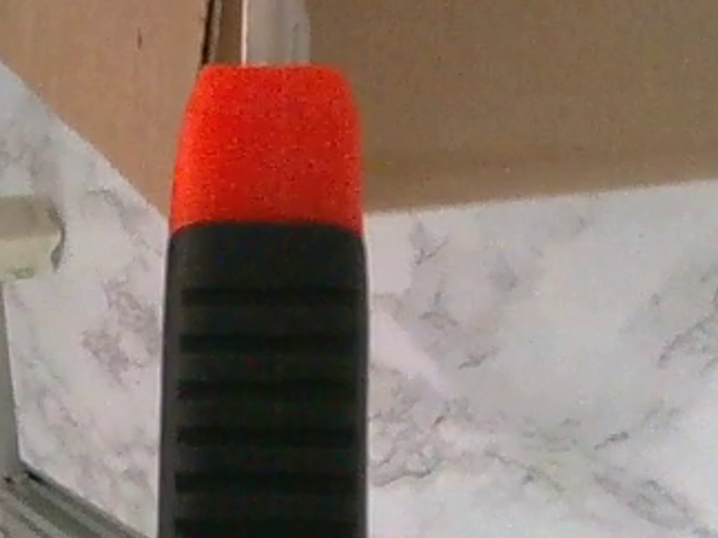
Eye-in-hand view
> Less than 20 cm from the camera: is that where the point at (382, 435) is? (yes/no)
No.
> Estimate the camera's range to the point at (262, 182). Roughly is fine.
Approximately 7 cm.
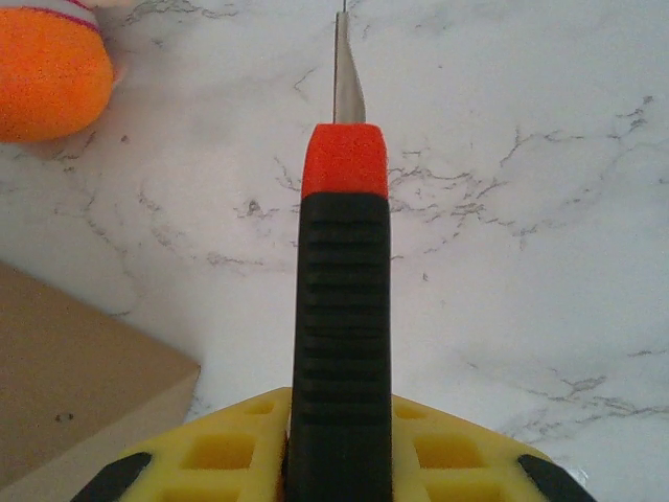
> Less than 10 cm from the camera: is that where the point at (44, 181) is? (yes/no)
No.
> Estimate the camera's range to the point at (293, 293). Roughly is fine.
Approximately 21 cm.
